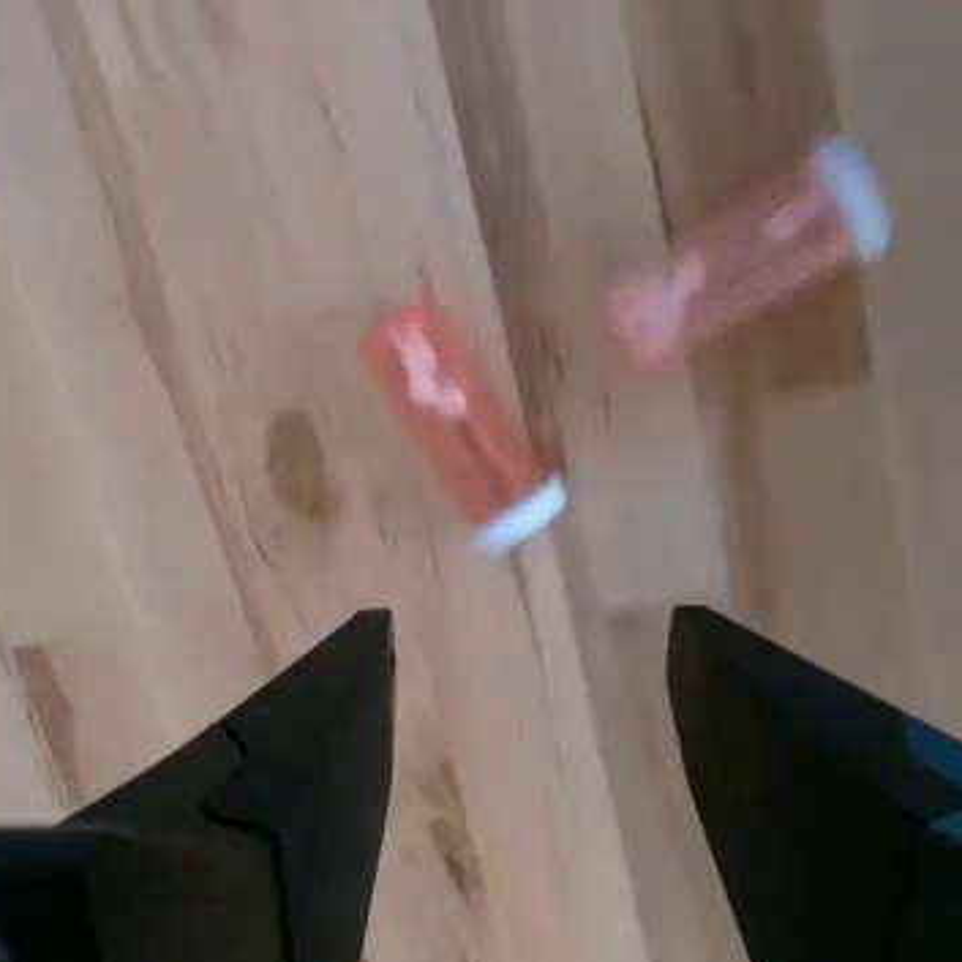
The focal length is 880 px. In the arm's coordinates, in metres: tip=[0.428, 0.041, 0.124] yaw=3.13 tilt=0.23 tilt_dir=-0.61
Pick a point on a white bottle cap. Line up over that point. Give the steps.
White bottle cap: at (840, 164)
Spot straight below the gripper: (597, 451)
Gap right in the picture: about 0.054 m
Gap up in the picture: about 0.070 m
Picture right, in the arm's axes = (cos(yaw), sin(yaw)) = (cos(3.13), sin(3.13)) = (-1.000, 0.012)
Picture up, in the arm's axes = (-sin(yaw), cos(yaw)) = (-0.012, -1.000)
Move = gap right * picture right + gap up * picture up = 0.054 * (-1.000, 0.012) + 0.070 * (-0.012, -1.000) = (-0.055, -0.069) m
Target = tip + move = (0.428, 0.041) + (-0.055, -0.069) = (0.373, -0.028) m
Distance to move = sqrt((-0.055)^2 + (-0.069)^2) = 0.088 m
Lined up before moving (within 0.02 m)? 0.088 >= 0.02, so no
